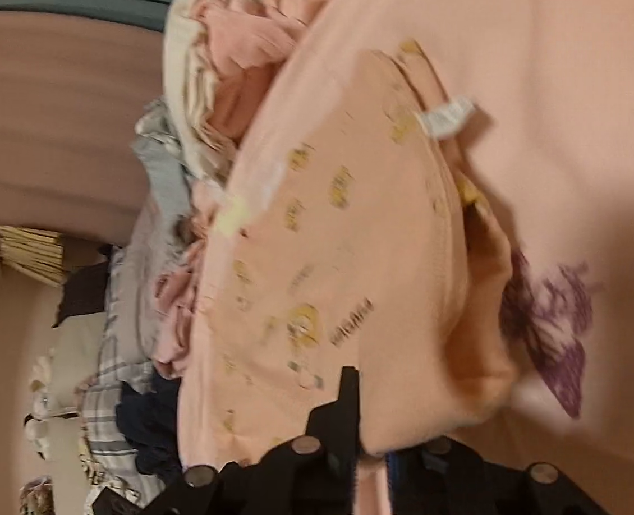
farther one between the spot at pixel 553,31 and the spot at pixel 289,93	The spot at pixel 289,93.
depth to the spot at pixel 417,430	0.07 m.
the spot at pixel 384,269 camera distance	0.14 m.
camera depth of the spot at pixel 308,124	0.29 m.
